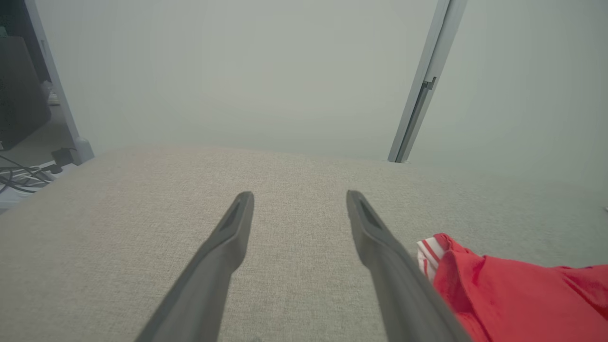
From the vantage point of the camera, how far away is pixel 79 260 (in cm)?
19.8

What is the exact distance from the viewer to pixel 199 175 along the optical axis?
331 mm

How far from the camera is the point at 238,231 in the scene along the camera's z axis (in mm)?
80

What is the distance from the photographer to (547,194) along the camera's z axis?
1.314 ft

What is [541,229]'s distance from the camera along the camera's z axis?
297 millimetres

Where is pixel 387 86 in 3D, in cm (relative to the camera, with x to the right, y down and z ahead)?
(22.6, -26.1, 63.6)

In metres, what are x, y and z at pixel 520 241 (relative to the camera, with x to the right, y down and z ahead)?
(0.256, 0.071, 0.268)

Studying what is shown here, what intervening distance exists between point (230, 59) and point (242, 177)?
1.313 ft

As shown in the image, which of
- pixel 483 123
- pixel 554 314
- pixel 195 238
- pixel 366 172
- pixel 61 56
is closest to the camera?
pixel 554 314

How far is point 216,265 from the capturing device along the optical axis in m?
0.070

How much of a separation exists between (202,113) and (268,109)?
184 mm

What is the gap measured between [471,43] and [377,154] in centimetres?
37.5

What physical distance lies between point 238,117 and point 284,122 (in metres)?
0.130

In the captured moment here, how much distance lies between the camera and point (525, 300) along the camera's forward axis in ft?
0.503

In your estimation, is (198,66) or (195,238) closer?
(195,238)

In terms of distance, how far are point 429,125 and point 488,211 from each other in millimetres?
463

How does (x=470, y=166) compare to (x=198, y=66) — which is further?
(x=470, y=166)

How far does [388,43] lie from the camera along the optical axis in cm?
58.1

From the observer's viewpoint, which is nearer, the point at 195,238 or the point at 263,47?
the point at 195,238

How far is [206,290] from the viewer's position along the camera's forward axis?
0.207 ft

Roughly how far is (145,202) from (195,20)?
1.587ft

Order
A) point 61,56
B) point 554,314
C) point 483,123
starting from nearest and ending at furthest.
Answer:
point 554,314
point 61,56
point 483,123

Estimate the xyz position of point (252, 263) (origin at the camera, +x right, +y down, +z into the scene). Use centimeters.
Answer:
(-4.7, 7.4, 21.0)
